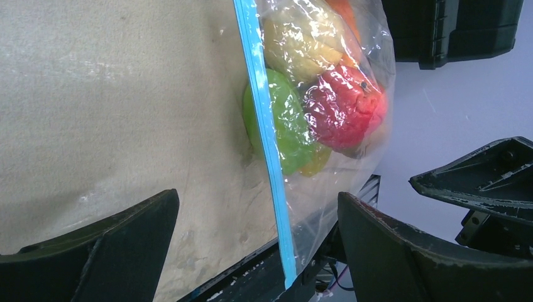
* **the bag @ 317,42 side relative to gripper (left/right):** right
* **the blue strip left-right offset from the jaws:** 1.2 centimeters to the right
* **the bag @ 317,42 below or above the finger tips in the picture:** above
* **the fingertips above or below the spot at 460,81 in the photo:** below
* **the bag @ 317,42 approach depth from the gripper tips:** 11.7 centimeters
